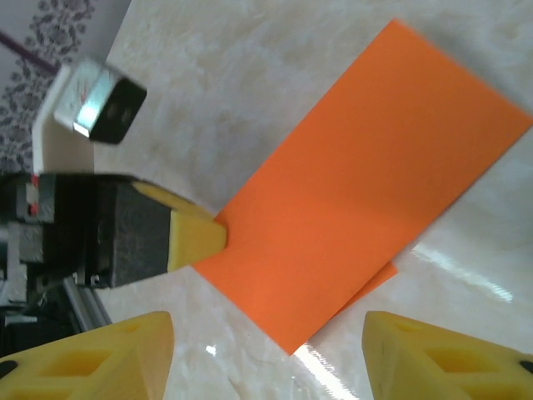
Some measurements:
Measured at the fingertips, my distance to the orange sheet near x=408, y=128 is 13.8 cm.
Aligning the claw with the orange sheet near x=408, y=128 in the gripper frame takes 7.7 cm right and 3.2 cm up.
